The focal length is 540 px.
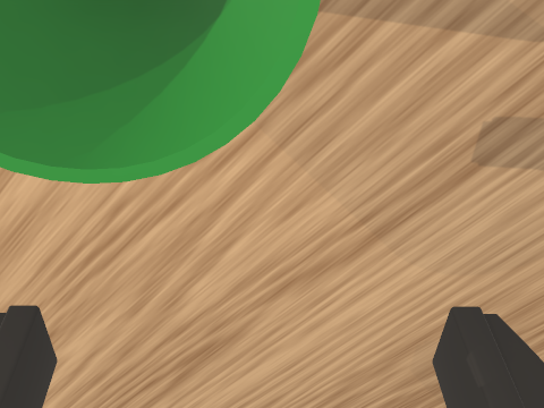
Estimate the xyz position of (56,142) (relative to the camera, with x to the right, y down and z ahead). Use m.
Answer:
(-0.039, -0.011, 0.096)

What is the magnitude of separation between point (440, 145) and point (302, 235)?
59 mm

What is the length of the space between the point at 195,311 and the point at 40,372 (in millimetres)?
130

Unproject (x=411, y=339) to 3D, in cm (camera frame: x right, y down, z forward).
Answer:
(6.3, 6.1, 24.9)

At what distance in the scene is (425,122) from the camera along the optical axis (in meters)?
0.180

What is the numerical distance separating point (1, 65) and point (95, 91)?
0.69 inches

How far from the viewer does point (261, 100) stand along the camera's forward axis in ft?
0.283

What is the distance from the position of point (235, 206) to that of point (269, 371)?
0.101 meters

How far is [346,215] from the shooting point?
203mm

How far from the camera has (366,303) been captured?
0.233 m

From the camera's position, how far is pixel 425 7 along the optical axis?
0.514 feet

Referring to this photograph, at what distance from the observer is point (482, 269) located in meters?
0.223

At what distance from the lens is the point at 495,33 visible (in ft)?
0.534

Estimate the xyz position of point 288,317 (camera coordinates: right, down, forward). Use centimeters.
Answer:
(0.7, 4.9, 23.6)

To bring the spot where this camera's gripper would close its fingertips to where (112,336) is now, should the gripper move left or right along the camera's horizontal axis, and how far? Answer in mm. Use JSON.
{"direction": "left", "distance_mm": 65}

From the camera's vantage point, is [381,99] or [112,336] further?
[112,336]

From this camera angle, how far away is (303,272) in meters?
0.220

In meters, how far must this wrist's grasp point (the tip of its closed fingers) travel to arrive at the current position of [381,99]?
0.097

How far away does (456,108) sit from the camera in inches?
6.98

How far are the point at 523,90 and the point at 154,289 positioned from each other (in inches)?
6.01

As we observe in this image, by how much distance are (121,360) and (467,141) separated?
176 mm
